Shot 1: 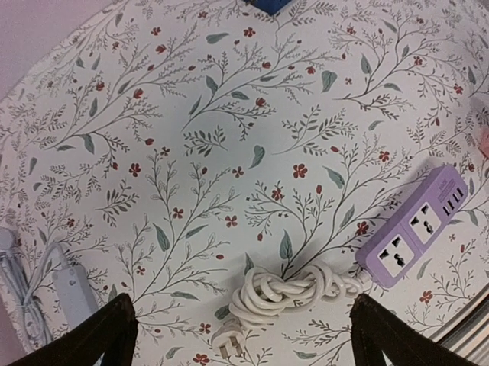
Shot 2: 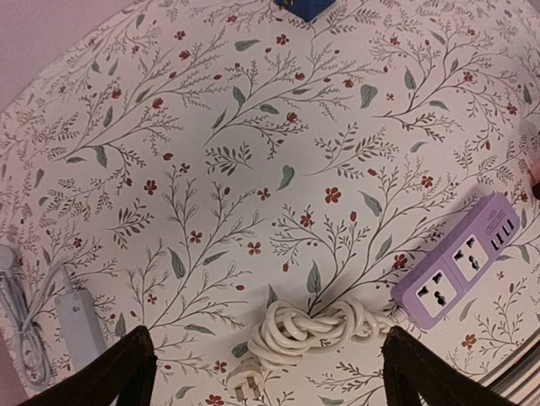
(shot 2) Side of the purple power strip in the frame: right.
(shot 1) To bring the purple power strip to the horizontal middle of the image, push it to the left.
